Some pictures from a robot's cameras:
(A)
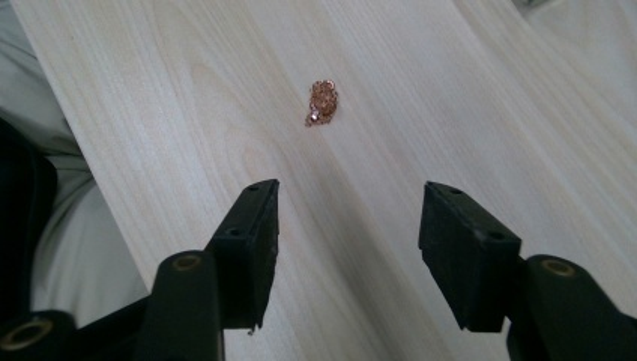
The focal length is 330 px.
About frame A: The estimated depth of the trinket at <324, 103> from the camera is 0.156 m.
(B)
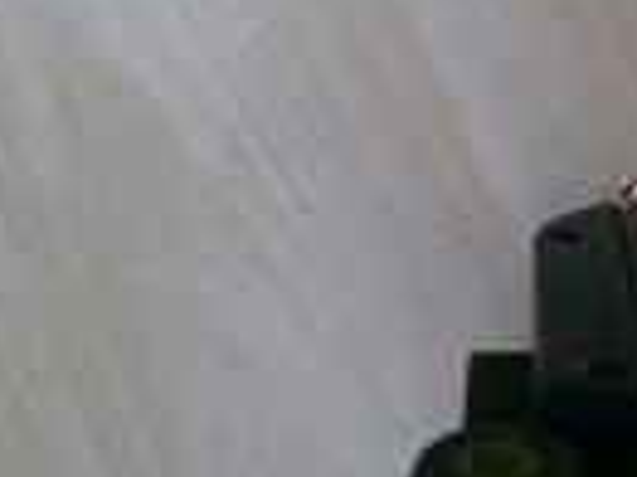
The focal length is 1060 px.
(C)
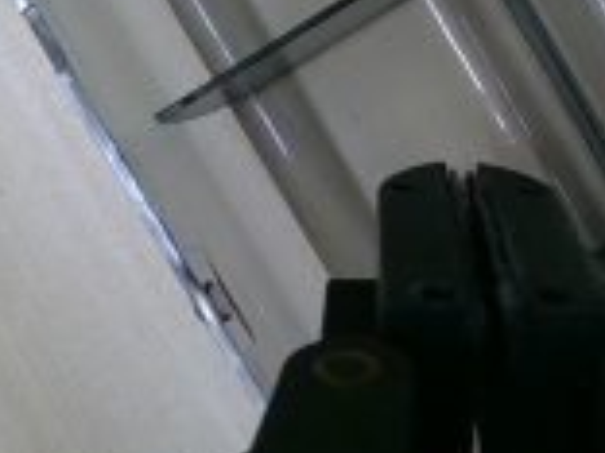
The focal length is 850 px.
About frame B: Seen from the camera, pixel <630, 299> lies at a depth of 0.081 m.
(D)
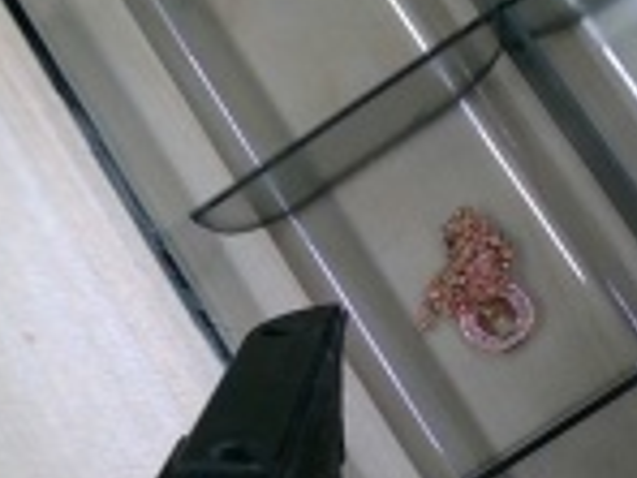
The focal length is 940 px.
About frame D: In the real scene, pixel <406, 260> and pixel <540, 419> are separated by 0.037 m, point to point.
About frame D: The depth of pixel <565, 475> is 0.156 m.
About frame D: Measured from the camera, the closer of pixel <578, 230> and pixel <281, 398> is pixel <281, 398>.
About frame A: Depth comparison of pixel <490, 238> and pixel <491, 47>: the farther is pixel <491, 47>.
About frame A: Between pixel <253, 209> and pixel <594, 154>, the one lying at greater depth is pixel <594, 154>.
